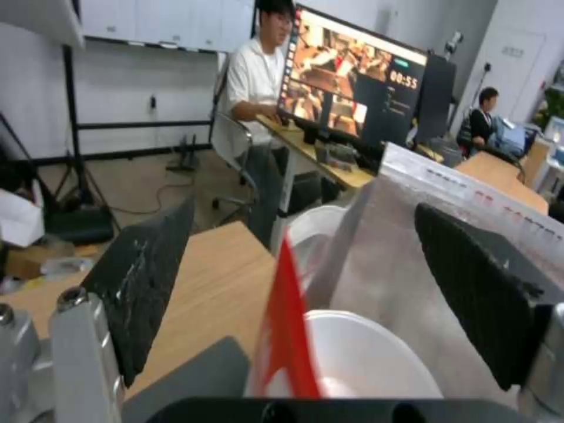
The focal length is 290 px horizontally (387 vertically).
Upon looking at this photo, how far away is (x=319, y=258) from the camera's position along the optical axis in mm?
347

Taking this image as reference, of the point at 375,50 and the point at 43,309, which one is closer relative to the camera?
the point at 43,309

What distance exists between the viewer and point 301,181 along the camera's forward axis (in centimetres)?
172.3

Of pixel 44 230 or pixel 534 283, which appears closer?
pixel 534 283

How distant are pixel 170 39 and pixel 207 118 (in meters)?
0.773

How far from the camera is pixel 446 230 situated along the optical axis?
0.106 m

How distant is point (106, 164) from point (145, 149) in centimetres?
35.5

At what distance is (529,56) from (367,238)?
5.528 meters

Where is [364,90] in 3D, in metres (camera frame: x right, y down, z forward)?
(0.385, -0.424, 1.310)

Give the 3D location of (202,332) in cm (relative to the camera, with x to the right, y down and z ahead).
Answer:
(-14.3, 16.4, 52.5)

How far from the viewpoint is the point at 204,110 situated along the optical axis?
305.3cm

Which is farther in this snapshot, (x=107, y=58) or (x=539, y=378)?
(x=107, y=58)

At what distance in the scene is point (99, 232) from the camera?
5.804 feet

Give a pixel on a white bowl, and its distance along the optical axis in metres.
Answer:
(364, 358), 0.387 metres

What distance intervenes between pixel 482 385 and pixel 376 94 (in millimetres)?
1124

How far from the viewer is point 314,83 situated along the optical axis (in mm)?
1311

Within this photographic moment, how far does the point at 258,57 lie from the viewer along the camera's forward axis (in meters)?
1.907

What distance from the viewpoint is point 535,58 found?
4.189m
